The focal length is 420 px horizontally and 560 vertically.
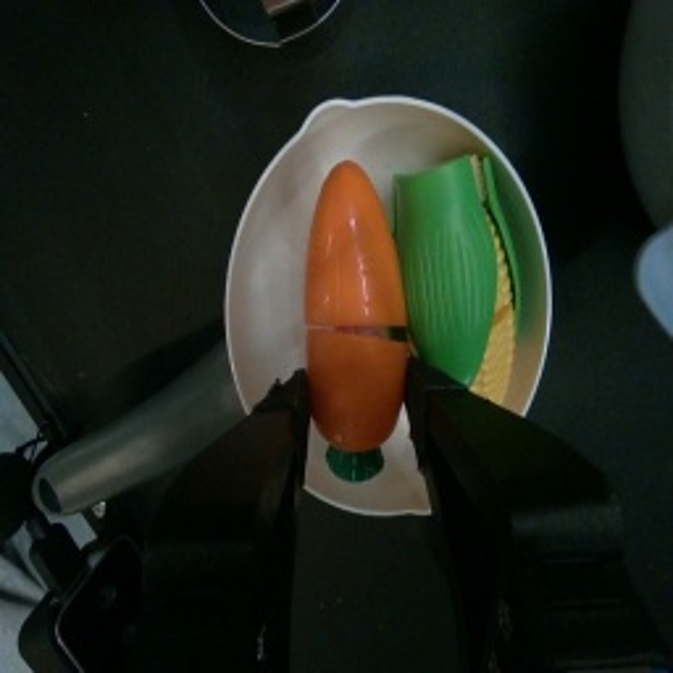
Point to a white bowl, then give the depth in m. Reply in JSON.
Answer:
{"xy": [274, 185], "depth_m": 0.149}

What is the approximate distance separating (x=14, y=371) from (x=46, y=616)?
9.5 centimetres

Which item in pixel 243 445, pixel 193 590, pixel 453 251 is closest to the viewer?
pixel 193 590

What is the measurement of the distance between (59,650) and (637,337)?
295mm

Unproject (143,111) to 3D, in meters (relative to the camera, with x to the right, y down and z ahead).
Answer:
(-0.080, -0.073, 0.169)

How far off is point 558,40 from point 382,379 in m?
0.12

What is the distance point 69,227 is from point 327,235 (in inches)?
5.13

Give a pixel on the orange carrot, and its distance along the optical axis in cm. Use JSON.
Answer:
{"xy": [356, 306], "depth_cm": 12.3}

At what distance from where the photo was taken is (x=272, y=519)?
86 millimetres

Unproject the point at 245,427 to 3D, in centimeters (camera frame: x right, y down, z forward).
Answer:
(-2.3, 1.5, 10.3)

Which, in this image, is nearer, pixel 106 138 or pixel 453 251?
pixel 453 251

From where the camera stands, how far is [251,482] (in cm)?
8.1

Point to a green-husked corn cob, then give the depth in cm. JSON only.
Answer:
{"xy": [469, 251], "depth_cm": 13.6}

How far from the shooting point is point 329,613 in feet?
0.76

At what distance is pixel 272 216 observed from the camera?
6.15 inches

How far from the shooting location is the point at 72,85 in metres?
0.17

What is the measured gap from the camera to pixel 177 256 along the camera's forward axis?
0.18m

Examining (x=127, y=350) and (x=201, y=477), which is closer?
(x=201, y=477)

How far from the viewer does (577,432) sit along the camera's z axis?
0.19 m

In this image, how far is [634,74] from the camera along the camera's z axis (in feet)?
0.46
